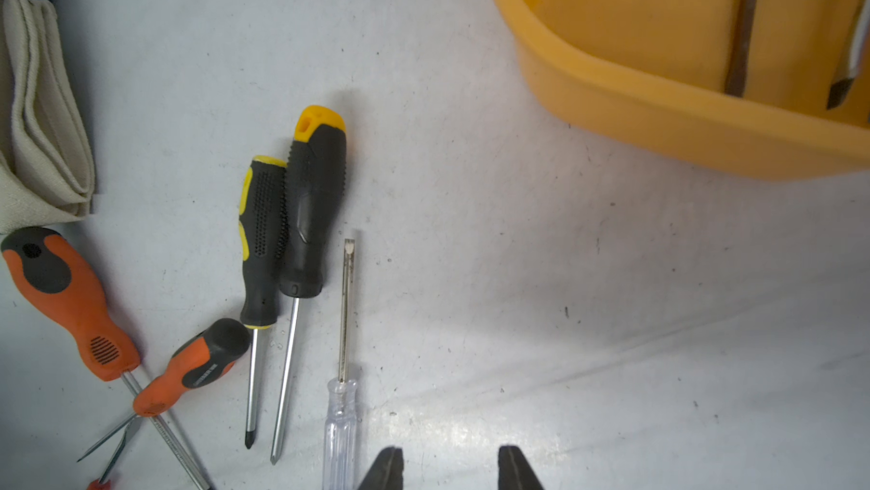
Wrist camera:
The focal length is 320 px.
Could you estimate how far the black-and-yellow screwdriver at (316, 170) is from the fingertips of the gripper? Round it.
=> 5 in, roughly.
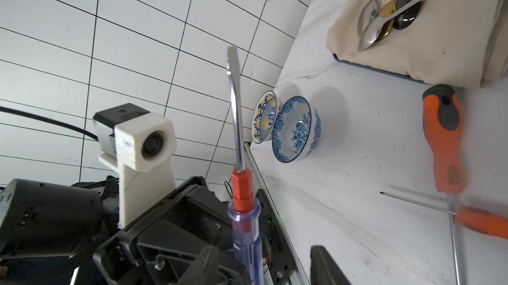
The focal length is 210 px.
Could you estimate how far the cloth at (467, 33) is from the fingertips of the gripper? Round it.
=> 10 in, roughly.
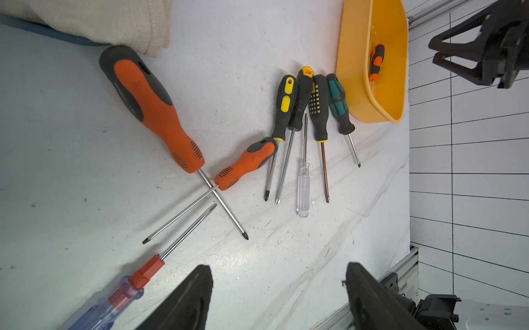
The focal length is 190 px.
Could you estimate how far the green-handled screwdriver at (337, 93) is from the fingertips of the gripper? Round it.
=> 11 in, roughly.
